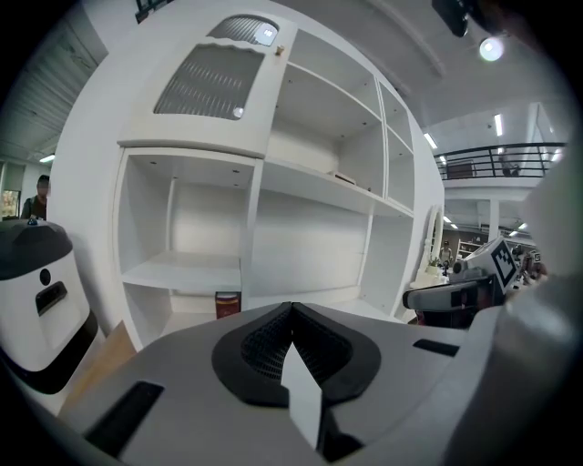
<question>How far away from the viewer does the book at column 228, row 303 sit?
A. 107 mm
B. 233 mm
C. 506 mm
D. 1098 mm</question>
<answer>B. 233 mm</answer>
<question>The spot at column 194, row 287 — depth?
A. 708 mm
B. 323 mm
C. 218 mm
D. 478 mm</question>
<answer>C. 218 mm</answer>
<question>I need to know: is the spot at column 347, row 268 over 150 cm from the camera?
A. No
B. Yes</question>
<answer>A. No</answer>
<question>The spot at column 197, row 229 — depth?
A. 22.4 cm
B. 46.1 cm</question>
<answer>B. 46.1 cm</answer>
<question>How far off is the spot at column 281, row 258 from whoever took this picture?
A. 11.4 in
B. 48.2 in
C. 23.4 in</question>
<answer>C. 23.4 in</answer>
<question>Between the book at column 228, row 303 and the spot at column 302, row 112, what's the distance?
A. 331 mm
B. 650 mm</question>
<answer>B. 650 mm</answer>
